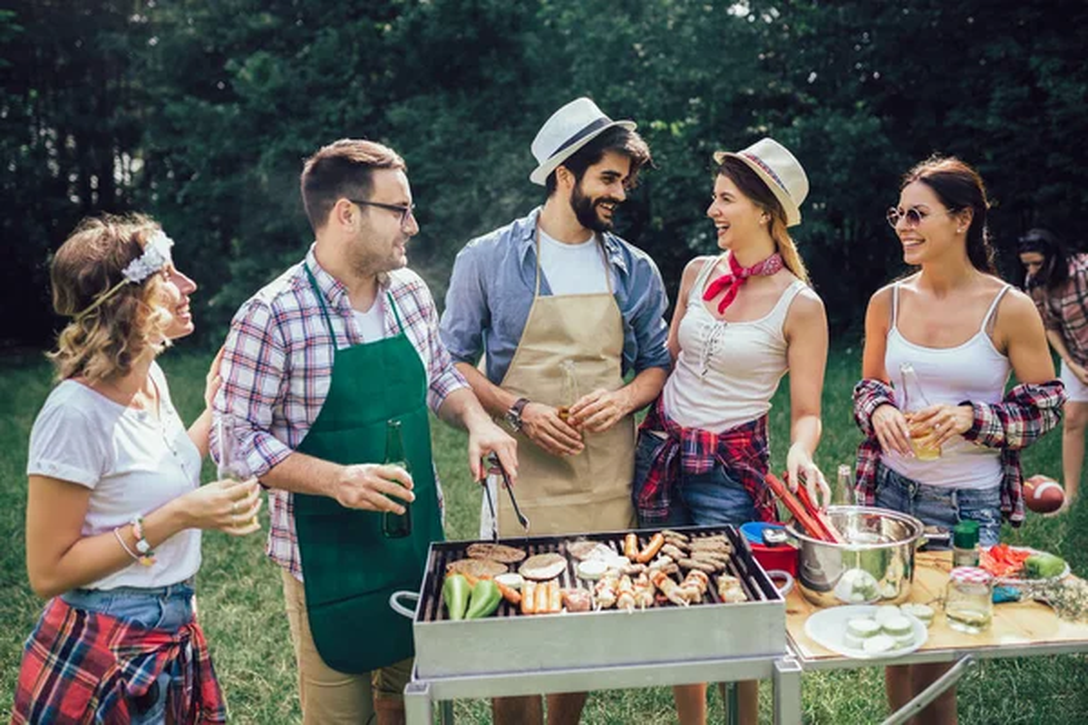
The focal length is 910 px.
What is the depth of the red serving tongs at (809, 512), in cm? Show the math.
Opposite edges: (771, 473), (829, 542)
Real span ≈ 25.0 cm
Apparent span = √((829 - 771)² + (542 - 473)²) = 90 px
Distance = focal length × real span / apparent span = 910 × 25.0 / 90 = 252.8 cm
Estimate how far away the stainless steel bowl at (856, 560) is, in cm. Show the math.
Opposite edges: (786, 529), (923, 529)
Real span ≈ 36.0 cm
Apparent span = 923 - 786 = 137 px
Distance = focal length × real span / apparent span = 910 × 36.0 / 137 = 239.1 cm
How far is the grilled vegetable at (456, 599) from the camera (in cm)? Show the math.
Opposite edges: (456, 573), (456, 620)
Real span ≈ 11.6 cm
Apparent span = 620 - 573 = 47 px
Distance = focal length × real span / apparent span = 910 × 11.6 / 47 = 224.6 cm
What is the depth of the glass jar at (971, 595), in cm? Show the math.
Opposite edges: (968, 566), (968, 633)
Real span ≈ 16.9 cm
Apparent span = 633 - 566 = 67 px
Distance = focal length × real span / apparent span = 910 × 16.9 / 67 = 229.5 cm
